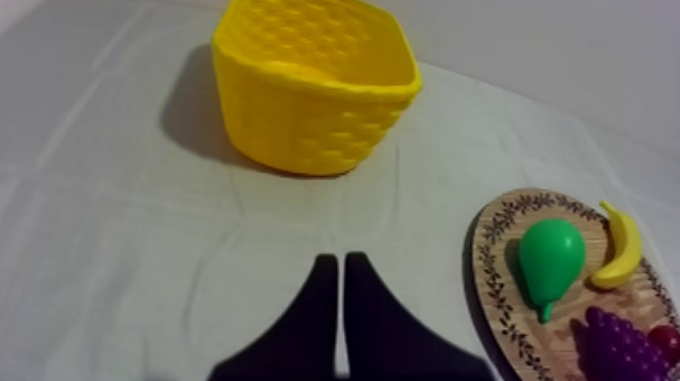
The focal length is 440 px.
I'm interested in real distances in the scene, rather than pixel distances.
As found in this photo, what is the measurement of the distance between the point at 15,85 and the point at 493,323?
1.878ft

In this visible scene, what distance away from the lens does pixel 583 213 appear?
0.512 meters

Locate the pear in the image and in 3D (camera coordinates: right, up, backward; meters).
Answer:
(548,261), at (0.191, -0.065, -0.361)

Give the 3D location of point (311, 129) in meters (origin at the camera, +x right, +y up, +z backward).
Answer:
(-0.024, 0.052, -0.364)

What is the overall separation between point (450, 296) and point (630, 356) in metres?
0.183

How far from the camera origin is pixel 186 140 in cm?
41.6

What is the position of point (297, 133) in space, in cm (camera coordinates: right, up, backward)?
(-3.6, 4.9, -36.9)

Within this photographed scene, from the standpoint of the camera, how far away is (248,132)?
384mm

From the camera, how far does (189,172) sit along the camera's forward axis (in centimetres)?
38.5

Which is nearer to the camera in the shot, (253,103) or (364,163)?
(253,103)

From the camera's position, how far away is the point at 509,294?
36.9 centimetres

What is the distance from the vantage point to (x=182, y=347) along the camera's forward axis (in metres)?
0.262

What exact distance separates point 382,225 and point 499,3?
18.80 inches

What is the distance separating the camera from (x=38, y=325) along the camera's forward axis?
23.4 centimetres

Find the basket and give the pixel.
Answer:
[315,81]

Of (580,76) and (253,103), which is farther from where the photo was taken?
(580,76)

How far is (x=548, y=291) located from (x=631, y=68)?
62.0 centimetres

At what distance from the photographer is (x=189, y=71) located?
51.1 centimetres

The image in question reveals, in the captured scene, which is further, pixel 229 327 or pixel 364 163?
pixel 364 163
